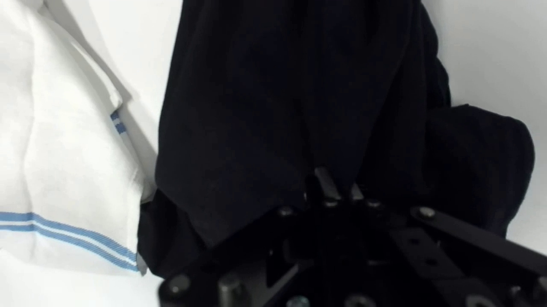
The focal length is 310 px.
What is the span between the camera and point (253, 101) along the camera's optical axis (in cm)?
19.8

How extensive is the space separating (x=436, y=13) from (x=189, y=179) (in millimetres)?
195

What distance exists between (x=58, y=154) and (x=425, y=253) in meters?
0.32

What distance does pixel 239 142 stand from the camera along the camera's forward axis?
197 millimetres

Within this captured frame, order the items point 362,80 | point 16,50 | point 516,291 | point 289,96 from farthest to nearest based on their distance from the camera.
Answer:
point 16,50
point 289,96
point 362,80
point 516,291

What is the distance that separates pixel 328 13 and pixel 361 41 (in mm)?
24

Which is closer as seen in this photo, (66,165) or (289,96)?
(289,96)

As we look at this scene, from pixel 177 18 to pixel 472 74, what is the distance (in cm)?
23.2

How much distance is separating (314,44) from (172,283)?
0.15 metres

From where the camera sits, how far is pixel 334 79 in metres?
0.17

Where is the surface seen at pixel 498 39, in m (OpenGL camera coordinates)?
(0.141, 0.072, -0.196)

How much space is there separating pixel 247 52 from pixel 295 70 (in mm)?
33

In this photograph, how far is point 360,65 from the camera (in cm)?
17.2

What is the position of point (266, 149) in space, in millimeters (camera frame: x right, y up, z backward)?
(-4, 3, -195)

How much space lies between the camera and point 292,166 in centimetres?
19.1

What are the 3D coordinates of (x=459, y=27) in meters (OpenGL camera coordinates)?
(0.120, 0.082, -0.202)

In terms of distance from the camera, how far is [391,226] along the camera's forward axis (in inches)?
4.38

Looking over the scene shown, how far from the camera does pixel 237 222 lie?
0.666 ft

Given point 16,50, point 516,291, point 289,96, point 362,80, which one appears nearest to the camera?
point 516,291

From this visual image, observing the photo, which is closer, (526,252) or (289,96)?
(526,252)

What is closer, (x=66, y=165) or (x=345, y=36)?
(x=345, y=36)

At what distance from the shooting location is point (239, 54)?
0.20 meters

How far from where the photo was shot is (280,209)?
0.394 ft
